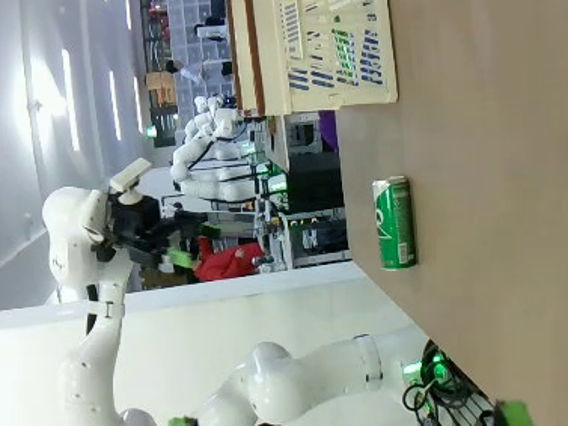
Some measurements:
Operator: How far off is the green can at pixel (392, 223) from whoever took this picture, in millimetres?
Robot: 746 mm
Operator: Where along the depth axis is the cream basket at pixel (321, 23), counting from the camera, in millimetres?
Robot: 709 mm
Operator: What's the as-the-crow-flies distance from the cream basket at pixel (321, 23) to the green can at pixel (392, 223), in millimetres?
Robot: 291 mm
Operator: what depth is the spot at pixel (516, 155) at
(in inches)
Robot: 17.9 in
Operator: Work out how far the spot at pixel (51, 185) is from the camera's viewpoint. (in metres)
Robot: 3.602 m
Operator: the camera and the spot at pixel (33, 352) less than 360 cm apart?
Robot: yep
